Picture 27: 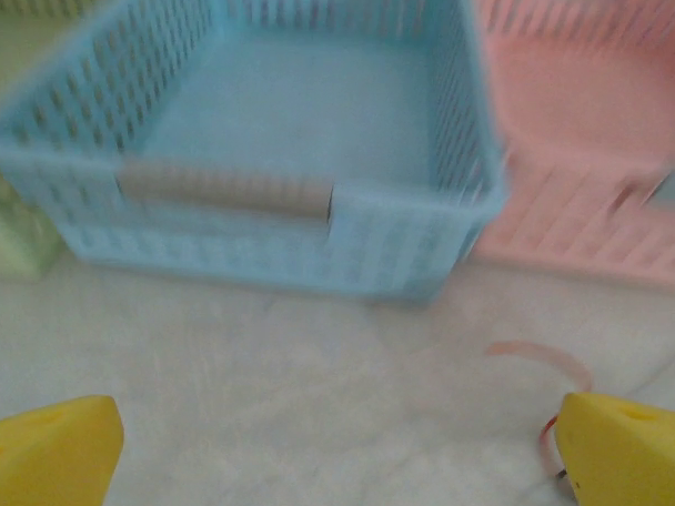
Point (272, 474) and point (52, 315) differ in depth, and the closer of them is point (272, 474).
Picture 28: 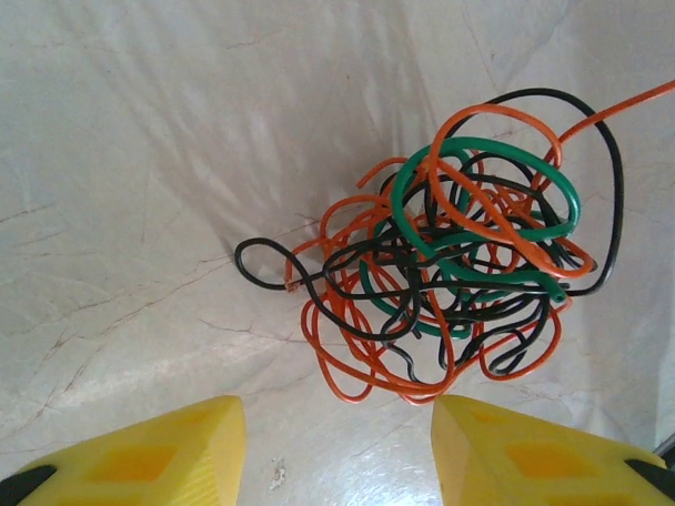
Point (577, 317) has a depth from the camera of 0.246 meters.
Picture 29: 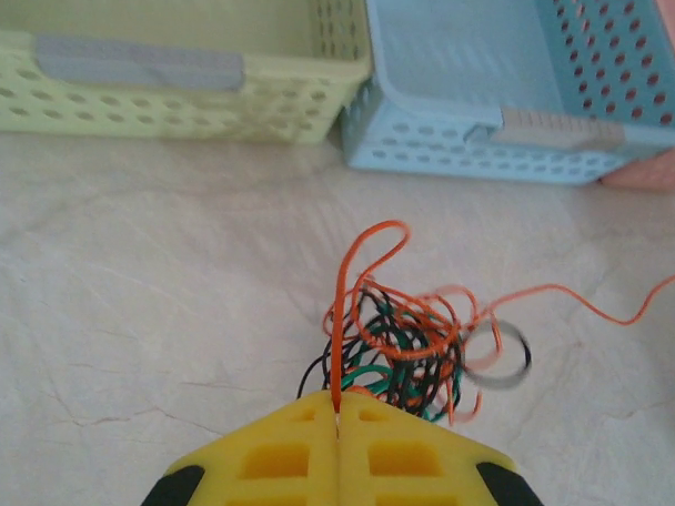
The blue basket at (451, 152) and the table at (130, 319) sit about 0.200 meters from each other.
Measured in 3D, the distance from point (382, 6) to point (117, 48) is 0.225 meters.
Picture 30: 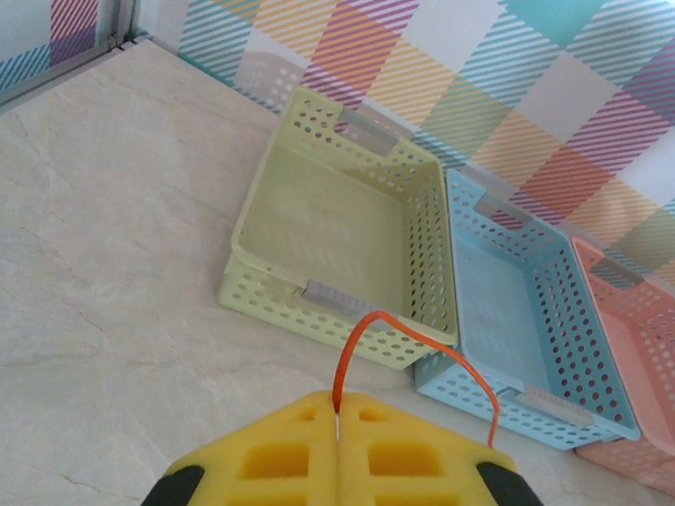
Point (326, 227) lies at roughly 0.503 meters from the camera.
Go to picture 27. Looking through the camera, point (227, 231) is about 0.189 meters away.
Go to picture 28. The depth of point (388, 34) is 0.135 meters.
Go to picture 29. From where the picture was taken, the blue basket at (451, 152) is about 0.259 meters away.
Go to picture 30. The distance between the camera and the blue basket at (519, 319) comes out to 0.566 meters.
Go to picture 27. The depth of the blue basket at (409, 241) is 0.180 meters.
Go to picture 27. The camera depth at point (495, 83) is 0.211 meters.
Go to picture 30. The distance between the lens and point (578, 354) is 0.497 meters.
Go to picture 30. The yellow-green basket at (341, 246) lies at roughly 0.494 meters from the camera.
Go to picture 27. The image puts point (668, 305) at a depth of 0.234 meters.
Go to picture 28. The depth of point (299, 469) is 0.157 meters.
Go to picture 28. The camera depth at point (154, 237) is 0.111 meters.
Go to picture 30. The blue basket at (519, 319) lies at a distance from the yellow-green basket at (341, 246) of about 0.261 meters.
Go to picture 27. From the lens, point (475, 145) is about 0.198 meters away.
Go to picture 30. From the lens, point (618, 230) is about 0.649 meters away.
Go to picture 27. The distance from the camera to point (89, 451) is 0.083 meters.
